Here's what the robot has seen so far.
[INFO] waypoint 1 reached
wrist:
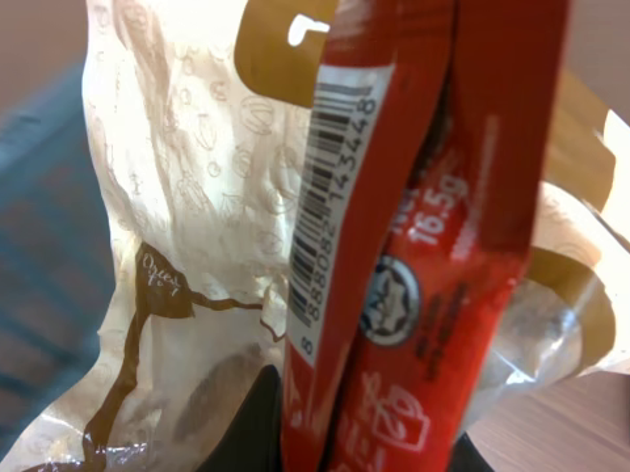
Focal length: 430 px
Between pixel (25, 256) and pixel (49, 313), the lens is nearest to pixel (25, 256).
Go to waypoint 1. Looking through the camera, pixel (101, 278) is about 39.9 cm away.
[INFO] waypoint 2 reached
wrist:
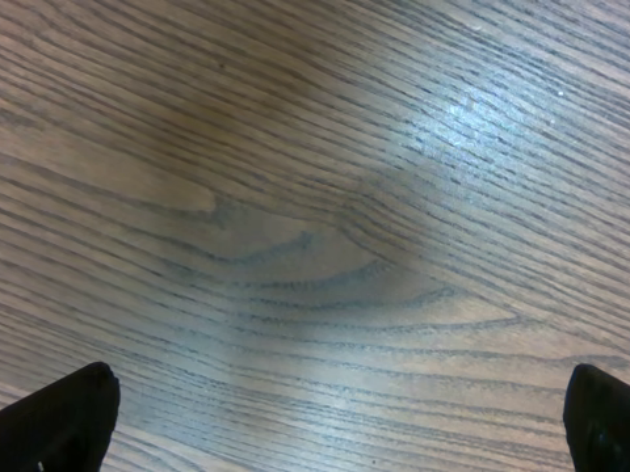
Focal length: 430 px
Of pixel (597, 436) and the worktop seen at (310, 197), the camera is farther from the worktop seen at (310, 197).
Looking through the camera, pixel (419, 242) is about 17.0 cm away.
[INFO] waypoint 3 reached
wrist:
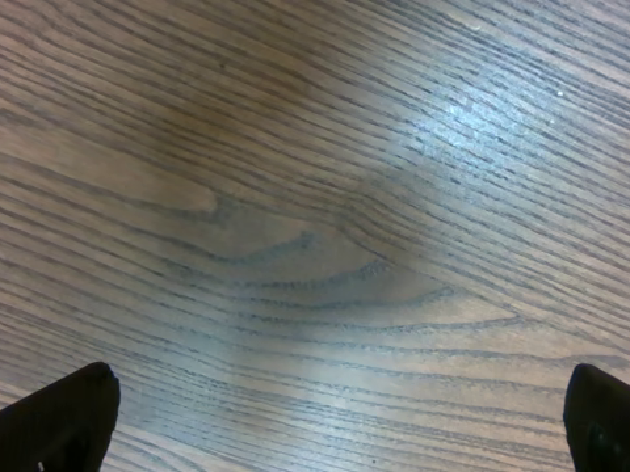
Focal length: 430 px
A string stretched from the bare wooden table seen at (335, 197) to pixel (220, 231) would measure 4.8 cm.
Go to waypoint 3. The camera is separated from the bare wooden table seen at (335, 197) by 16.7 cm.
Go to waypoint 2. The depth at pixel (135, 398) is 20.1 cm.
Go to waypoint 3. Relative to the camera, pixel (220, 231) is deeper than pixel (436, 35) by 2.6 cm.
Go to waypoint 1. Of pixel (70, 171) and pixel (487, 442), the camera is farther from pixel (487, 442).
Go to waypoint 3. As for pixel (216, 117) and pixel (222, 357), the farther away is pixel (222, 357).
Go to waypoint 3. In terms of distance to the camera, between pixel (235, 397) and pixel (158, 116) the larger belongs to pixel (235, 397).
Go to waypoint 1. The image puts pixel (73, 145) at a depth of 29.0 cm.
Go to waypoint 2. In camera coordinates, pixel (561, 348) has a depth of 18.0 cm.
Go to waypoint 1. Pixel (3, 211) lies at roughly 26.7 cm from the camera.
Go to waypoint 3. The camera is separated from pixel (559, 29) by 14.5 cm.
